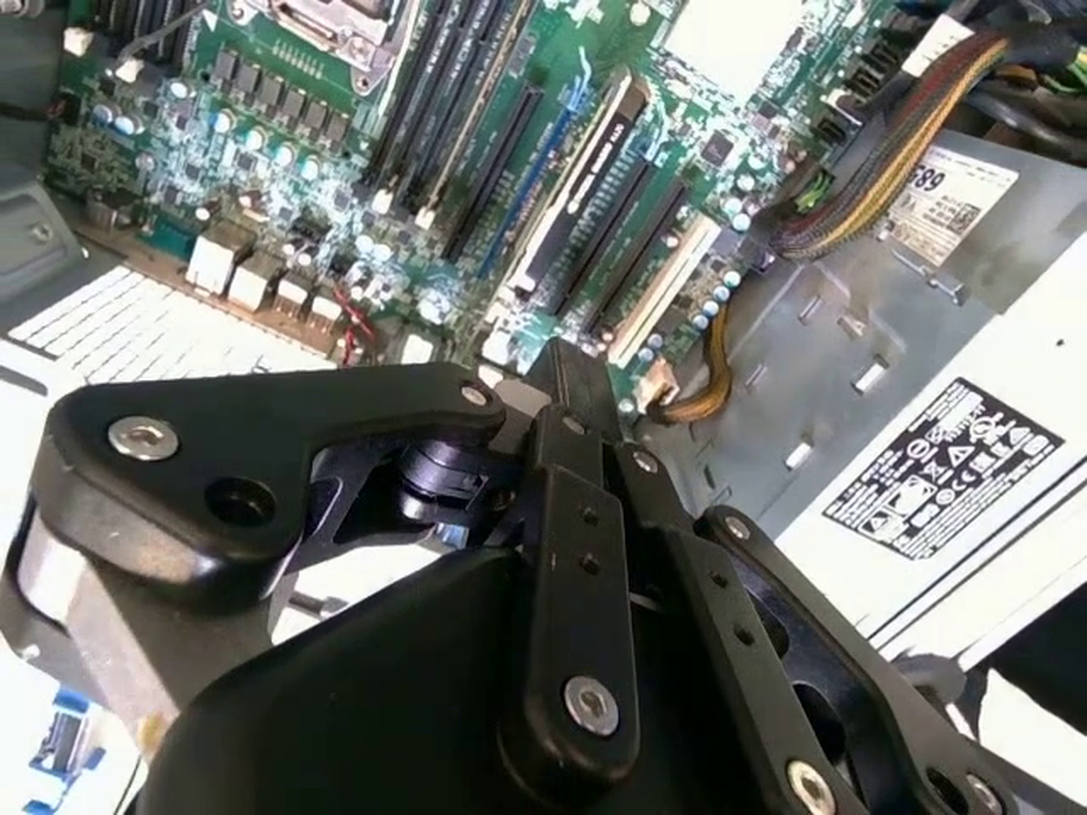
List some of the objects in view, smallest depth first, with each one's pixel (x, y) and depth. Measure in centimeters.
1. yellow black cable bundle: [861, 202]; 24.4 cm
2. metal computer case: [833, 357]; 26.1 cm
3. blue plastic part: [67, 700]; 30.3 cm
4. yellow black cable bundle: [717, 391]; 30.7 cm
5. green motherboard: [474, 184]; 31.3 cm

